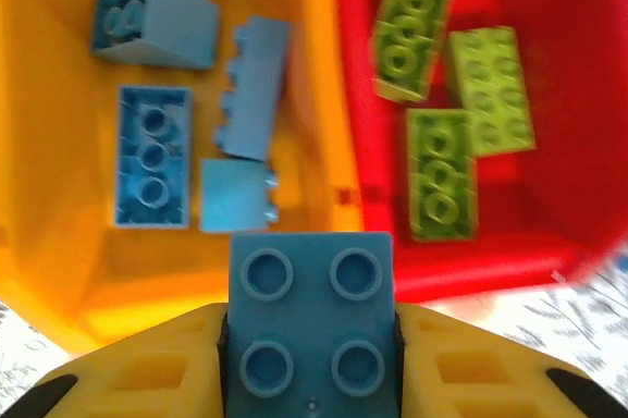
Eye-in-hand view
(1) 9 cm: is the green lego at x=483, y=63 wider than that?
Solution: No.
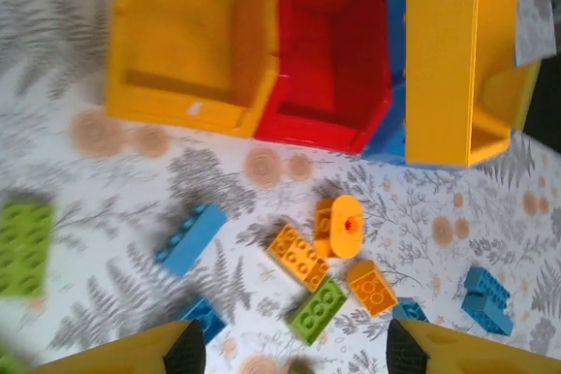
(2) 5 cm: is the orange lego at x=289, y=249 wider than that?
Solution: No.
